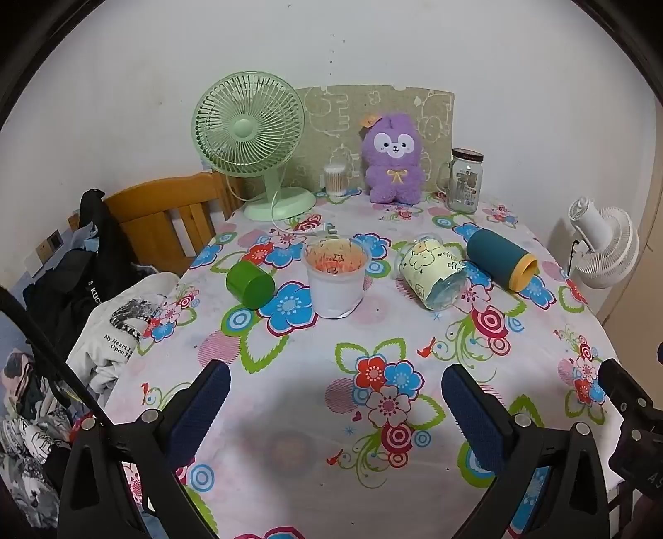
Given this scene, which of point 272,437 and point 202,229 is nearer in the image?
point 272,437

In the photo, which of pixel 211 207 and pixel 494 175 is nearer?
pixel 494 175

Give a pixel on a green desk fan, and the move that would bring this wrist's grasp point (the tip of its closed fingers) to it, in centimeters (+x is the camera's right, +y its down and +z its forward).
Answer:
[249, 137], offset (-14.9, -30.3, 24.3)

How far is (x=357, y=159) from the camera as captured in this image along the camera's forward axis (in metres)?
0.591

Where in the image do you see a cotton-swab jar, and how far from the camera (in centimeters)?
(336, 179), 58.3 centimeters

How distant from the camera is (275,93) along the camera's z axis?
1.109 feet

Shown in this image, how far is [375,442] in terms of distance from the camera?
0.189m

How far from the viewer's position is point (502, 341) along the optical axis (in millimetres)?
249

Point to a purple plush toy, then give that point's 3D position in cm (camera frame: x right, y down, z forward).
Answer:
[394,159], at (13.1, -28.2, 49.4)

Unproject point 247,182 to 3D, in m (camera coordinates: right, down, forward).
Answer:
(-0.243, -0.298, 0.639)

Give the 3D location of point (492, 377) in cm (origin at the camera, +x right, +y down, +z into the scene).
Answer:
(16.6, 9.3, 21.9)

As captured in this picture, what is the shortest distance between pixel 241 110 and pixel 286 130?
0.301ft

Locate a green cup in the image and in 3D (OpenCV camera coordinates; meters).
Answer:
[250,284], at (-0.102, -0.006, 0.297)

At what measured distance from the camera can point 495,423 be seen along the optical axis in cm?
6.3

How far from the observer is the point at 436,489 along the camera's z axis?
5.79 inches

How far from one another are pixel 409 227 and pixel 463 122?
361 mm

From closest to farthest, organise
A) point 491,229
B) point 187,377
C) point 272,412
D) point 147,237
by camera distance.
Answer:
point 272,412
point 187,377
point 491,229
point 147,237

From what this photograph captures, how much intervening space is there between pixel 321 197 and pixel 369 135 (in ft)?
0.647

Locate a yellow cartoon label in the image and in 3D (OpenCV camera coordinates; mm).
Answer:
[434, 271], at (112, -20, 268)

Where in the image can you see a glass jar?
(464, 180)

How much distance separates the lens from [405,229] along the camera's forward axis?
1.513ft

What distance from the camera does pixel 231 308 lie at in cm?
32.9

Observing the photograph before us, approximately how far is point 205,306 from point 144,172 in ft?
2.097
